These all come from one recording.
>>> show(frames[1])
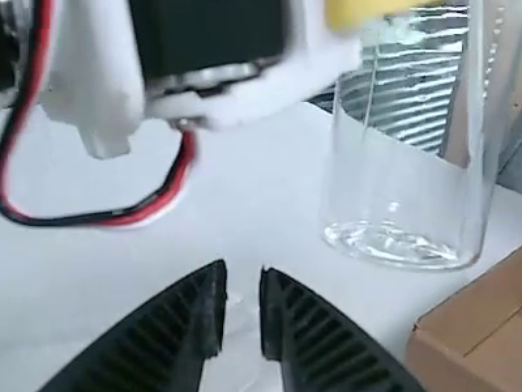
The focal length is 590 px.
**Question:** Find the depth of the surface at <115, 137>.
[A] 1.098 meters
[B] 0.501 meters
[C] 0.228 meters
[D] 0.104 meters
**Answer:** [D] 0.104 meters

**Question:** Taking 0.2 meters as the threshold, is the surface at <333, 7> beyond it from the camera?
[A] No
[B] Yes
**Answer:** [A] No

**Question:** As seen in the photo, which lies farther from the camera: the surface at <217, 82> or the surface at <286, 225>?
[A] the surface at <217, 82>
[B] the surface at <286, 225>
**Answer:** [B] the surface at <286, 225>

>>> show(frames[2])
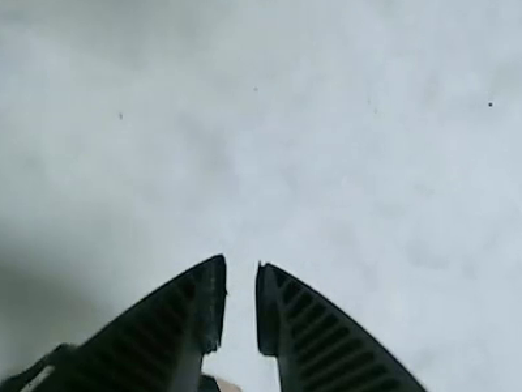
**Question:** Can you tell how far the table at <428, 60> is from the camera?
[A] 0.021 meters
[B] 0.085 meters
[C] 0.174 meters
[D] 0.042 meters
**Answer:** [C] 0.174 meters

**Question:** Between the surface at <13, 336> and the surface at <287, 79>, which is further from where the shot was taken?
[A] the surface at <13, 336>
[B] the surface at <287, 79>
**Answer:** [A] the surface at <13, 336>

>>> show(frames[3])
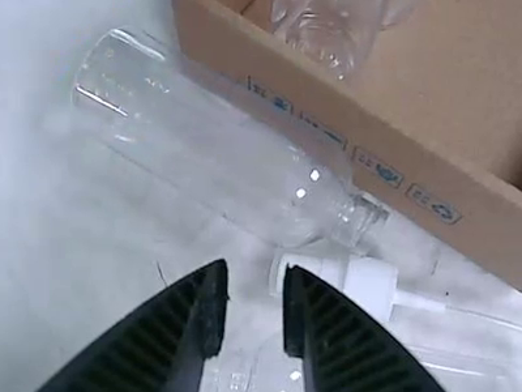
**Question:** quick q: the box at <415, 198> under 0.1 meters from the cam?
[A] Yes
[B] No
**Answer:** [B] No

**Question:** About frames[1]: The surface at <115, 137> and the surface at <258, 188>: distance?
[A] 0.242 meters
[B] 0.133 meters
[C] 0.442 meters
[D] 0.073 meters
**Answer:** [C] 0.442 meters

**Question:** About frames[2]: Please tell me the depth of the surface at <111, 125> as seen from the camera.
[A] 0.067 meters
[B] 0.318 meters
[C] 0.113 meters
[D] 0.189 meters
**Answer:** [D] 0.189 meters

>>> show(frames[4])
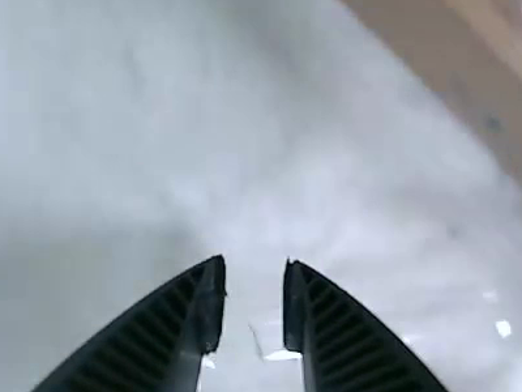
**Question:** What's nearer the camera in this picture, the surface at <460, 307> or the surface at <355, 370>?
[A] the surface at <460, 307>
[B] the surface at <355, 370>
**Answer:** [B] the surface at <355, 370>

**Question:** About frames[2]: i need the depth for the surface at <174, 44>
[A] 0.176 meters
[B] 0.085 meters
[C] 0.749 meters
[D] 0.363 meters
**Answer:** [A] 0.176 meters

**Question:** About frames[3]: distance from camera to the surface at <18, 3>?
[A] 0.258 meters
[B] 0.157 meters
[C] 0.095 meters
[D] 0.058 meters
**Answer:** [A] 0.258 meters

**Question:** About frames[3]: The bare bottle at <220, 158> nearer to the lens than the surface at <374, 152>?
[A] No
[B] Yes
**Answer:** [A] No

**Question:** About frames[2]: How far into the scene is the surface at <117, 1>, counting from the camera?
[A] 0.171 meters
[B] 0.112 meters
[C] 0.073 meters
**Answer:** [A] 0.171 meters

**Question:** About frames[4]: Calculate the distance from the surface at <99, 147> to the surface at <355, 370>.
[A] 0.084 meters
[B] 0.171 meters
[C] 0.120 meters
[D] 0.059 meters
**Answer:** [A] 0.084 meters

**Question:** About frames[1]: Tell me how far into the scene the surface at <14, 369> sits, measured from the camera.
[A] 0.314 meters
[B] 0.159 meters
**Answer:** [A] 0.314 meters

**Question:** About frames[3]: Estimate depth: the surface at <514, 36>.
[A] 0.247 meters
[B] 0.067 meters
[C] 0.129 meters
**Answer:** [A] 0.247 meters

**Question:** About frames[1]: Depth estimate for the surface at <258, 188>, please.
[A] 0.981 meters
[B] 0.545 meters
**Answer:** [B] 0.545 meters

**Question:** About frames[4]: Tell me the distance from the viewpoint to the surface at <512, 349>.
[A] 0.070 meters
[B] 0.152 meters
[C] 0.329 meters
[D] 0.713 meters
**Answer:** [B] 0.152 meters

